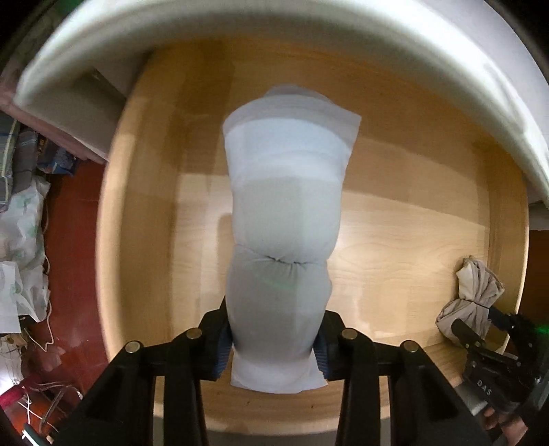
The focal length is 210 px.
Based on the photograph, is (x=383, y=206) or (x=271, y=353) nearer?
(x=271, y=353)

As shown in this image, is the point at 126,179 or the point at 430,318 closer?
the point at 126,179

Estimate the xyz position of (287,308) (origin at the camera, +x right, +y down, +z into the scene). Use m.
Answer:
(0.006, 0.029, 0.080)

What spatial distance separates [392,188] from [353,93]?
0.100 metres

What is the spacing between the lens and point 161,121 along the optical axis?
4.01 inches

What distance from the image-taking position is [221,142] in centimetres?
15.2

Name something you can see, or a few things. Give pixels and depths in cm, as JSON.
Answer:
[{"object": "wooden drawer", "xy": [394, 240], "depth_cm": 16.2}, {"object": "pale roll", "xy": [281, 240], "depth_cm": 7.9}]

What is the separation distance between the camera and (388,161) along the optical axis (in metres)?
0.161

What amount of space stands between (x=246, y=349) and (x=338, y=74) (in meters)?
0.237

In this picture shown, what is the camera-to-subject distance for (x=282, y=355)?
0.280 feet

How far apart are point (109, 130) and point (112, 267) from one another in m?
0.087

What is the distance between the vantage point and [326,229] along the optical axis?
0.081 m

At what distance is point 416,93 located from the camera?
0.482 feet

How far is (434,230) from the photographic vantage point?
165 mm

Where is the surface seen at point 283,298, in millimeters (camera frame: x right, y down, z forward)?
(5, 25, 80)

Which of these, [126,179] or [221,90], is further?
[221,90]

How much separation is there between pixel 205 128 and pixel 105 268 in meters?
0.128

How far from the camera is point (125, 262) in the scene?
0.090 metres
